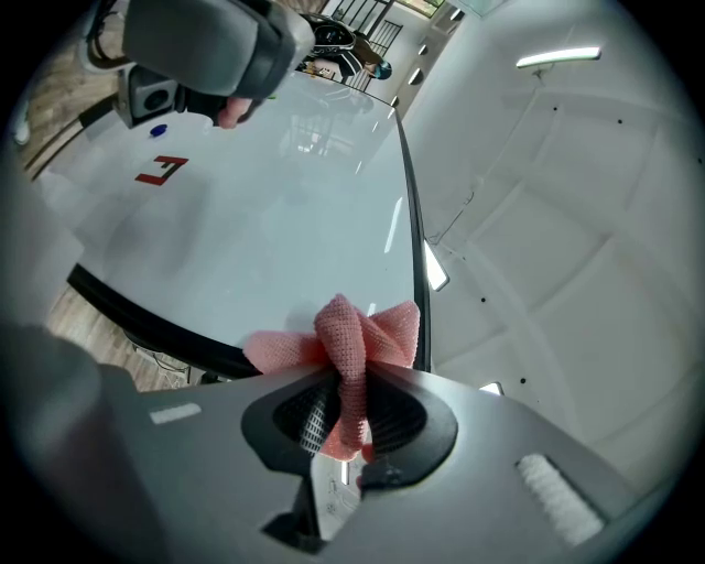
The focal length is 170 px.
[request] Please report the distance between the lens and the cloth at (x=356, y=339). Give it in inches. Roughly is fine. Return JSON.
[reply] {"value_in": 4}
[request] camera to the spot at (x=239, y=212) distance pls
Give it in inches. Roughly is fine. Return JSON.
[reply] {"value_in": 5}
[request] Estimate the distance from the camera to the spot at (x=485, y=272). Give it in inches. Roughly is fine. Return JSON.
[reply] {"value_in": 76}
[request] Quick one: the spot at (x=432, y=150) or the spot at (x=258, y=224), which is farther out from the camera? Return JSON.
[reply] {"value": "spot at (x=432, y=150)"}
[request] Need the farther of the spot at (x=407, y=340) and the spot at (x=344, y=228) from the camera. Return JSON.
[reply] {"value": "spot at (x=344, y=228)"}
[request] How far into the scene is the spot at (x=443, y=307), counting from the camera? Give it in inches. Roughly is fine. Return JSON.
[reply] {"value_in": 97}
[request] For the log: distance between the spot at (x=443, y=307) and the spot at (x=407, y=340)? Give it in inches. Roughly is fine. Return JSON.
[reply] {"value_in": 108}
